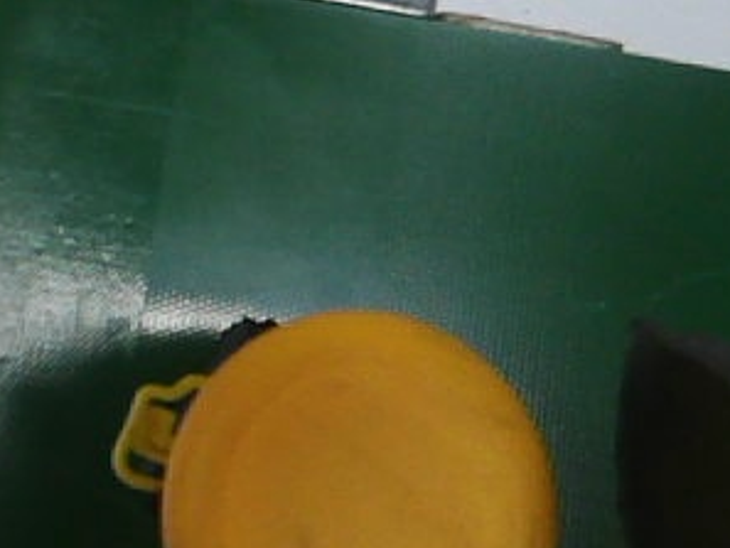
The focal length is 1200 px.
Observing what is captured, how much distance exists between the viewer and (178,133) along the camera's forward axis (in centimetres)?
19.3

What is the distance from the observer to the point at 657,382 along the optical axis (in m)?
0.112

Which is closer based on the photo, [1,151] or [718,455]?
[718,455]

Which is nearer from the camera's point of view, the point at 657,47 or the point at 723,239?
the point at 723,239

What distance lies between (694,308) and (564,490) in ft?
0.120

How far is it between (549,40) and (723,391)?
0.374ft

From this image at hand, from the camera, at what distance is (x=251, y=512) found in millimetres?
113

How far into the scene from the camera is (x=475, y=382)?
11.8 cm

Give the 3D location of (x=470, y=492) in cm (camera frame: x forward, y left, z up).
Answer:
(11.6, -1.0, -2.0)

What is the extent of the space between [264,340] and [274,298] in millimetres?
76

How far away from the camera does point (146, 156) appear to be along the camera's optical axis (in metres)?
0.192

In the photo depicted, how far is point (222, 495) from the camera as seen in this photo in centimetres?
11.3

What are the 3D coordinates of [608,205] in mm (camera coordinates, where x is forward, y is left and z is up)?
(204, -40, 12)

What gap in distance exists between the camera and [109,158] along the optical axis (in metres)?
0.191

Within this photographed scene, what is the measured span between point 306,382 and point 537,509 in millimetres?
24

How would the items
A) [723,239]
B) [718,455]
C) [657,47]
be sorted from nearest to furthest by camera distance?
[718,455]
[723,239]
[657,47]

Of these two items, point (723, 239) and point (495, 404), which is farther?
point (723, 239)

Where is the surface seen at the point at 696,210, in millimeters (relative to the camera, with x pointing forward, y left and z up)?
(206, -55, 11)

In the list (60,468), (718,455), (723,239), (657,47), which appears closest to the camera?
(718,455)

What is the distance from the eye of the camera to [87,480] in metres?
0.187

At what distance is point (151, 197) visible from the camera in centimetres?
19.2

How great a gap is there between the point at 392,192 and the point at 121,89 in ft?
0.155
